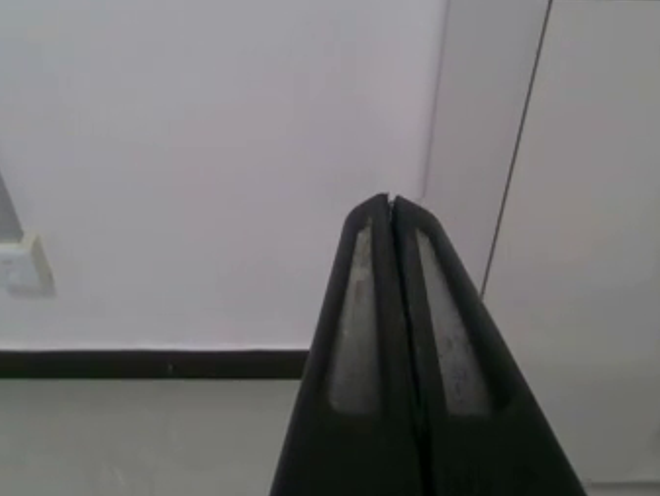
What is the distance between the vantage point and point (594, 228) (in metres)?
0.504

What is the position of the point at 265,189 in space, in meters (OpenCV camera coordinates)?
(-0.083, -0.075, 0.817)

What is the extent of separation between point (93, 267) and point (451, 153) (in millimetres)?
538

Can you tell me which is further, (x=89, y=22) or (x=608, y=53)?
(x=89, y=22)

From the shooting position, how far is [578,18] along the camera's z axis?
1.272ft

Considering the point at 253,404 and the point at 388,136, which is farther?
the point at 253,404

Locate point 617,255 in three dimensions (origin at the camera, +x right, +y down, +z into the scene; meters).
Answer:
(0.237, 0.006, 0.527)

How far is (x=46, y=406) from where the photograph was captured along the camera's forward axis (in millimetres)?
1024

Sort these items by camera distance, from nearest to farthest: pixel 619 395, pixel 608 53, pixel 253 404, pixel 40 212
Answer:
pixel 608 53 → pixel 619 395 → pixel 40 212 → pixel 253 404

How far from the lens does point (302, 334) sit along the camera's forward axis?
0.970 m

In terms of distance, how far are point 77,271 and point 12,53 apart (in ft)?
1.060

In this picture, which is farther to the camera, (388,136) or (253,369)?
(253,369)

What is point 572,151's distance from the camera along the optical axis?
17.87 inches

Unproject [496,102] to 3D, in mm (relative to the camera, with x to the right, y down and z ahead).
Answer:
(127, -111, 488)

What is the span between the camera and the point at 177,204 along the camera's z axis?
0.833 m

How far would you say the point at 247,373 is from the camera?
1049 millimetres

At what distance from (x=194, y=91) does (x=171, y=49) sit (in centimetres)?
5.2

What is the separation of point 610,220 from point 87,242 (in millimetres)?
663

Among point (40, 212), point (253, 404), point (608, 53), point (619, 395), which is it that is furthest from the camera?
point (253, 404)

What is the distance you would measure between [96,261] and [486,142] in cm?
60.0

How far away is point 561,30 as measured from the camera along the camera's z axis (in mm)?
392

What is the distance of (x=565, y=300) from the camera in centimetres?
55.9

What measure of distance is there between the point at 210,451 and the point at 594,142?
0.746 m
